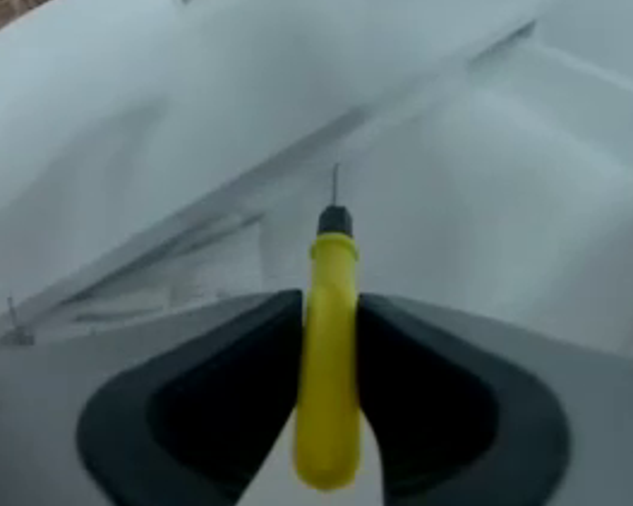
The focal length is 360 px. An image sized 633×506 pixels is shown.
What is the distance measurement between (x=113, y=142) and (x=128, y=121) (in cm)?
2.6

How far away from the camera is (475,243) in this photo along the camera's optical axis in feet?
0.930

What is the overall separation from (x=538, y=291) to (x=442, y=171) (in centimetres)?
13.6

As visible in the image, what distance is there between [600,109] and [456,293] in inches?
8.20

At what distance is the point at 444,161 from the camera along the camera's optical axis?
0.325m

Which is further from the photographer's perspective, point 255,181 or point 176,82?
point 176,82

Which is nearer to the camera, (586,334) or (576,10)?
(586,334)

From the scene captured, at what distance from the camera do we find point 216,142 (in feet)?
0.753

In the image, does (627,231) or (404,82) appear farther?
(627,231)

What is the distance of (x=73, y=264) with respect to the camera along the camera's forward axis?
0.203 m

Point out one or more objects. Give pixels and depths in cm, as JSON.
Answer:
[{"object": "screwdriver", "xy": [327, 339], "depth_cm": 11.1}]

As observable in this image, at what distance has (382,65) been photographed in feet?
0.745

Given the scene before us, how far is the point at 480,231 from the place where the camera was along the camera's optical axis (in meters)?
0.286

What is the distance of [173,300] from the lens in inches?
11.88

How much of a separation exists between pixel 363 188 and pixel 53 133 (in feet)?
1.021

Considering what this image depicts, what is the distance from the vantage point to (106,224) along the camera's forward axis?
21.6 centimetres

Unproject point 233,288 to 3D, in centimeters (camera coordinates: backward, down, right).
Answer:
(-30.7, 3.1, -6.7)

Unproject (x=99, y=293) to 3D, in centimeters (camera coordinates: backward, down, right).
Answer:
(-29.0, 4.2, -17.7)
